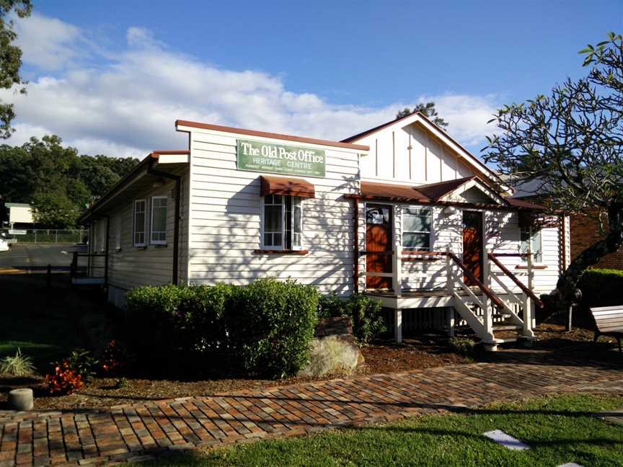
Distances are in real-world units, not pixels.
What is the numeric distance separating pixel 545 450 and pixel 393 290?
6.32m

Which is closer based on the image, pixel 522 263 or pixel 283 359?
pixel 283 359

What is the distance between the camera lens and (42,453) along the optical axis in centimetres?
446

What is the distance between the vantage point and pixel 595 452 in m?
4.60

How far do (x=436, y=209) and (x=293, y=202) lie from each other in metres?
4.36

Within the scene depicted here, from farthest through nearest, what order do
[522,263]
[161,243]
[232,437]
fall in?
[522,263]
[161,243]
[232,437]

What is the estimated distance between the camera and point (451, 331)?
36.8ft

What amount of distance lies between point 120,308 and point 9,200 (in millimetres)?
80157

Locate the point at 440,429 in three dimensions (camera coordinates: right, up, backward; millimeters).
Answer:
(1439, -2197, -5172)

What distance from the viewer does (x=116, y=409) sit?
570cm

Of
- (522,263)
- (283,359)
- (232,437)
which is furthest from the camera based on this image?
(522,263)

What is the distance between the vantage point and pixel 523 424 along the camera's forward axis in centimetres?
538

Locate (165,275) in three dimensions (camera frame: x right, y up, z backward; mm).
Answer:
(-3359, -970, -10641)

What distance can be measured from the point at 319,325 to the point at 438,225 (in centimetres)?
598

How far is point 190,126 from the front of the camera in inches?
371

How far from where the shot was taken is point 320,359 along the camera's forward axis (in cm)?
768

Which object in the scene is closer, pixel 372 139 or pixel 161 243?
pixel 161 243

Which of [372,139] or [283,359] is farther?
[372,139]

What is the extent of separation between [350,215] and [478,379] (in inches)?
201

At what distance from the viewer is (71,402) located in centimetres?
598

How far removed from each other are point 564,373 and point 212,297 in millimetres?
6283

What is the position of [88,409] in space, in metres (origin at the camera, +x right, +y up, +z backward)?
(-2.76, -2.18, -5.71)

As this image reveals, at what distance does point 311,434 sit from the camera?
5.03 meters
